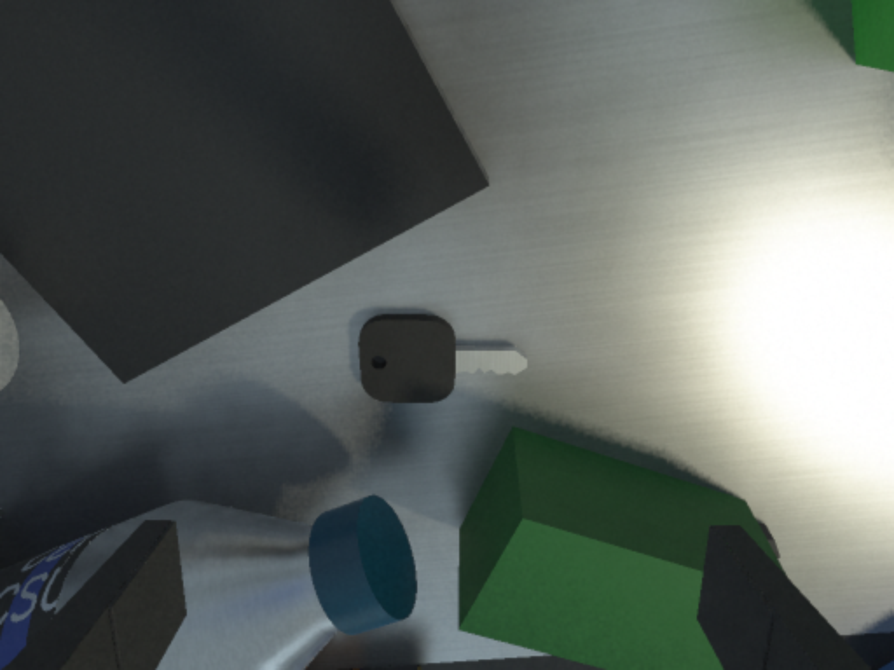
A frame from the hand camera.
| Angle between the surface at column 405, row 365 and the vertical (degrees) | 90 |
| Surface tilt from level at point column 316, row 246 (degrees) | 0 |
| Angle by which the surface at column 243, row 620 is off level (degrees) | 41 |
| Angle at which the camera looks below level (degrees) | 62 |
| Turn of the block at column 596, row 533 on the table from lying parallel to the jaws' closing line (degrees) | 20 |
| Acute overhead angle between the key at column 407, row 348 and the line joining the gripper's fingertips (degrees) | 0 |
